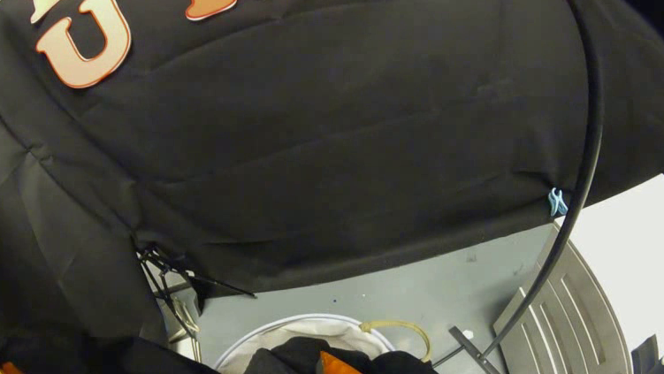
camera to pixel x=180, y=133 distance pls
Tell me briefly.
Seen from the camera, pixel x=180, y=133 lies at a depth of 660 millimeters.
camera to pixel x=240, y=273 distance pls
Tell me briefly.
Seen from the camera, pixel x=240, y=273 lies at a depth of 999 millimeters.
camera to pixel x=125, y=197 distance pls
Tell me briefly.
Seen from the camera, pixel x=125, y=197 lies at a depth of 732 millimeters.
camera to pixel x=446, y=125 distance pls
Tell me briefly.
Seen from the camera, pixel x=446, y=125 lies at a depth of 759 millimeters.
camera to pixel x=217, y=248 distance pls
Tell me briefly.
Seen from the camera, pixel x=217, y=248 lies at a depth of 913 millimeters.
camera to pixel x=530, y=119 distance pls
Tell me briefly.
Seen from the camera, pixel x=530, y=119 lies at a depth of 766 millimeters.
